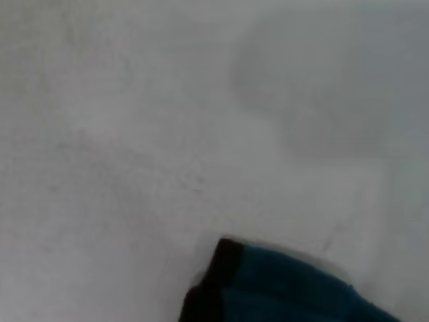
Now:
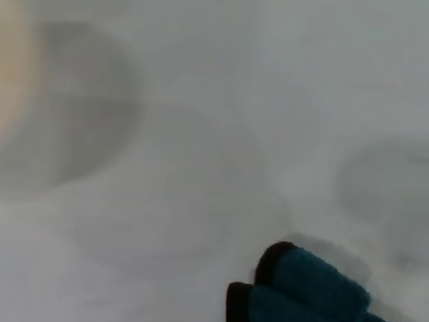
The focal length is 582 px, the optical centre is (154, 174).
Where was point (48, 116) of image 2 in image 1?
out of view
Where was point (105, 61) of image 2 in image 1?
out of view
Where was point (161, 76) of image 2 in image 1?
out of view
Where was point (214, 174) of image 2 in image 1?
out of view
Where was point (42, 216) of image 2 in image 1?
out of view
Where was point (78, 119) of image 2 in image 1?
out of view
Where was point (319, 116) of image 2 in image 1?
out of view
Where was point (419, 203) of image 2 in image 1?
out of view
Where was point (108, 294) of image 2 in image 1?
out of view
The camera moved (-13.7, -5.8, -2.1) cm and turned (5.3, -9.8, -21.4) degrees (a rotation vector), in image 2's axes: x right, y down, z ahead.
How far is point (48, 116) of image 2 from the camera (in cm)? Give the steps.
In image 1: out of view, so can't triangulate
Depth ≈ 25.4 cm
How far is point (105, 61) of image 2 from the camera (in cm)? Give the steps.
In image 1: out of view, so can't triangulate
Depth ≈ 25.6 cm
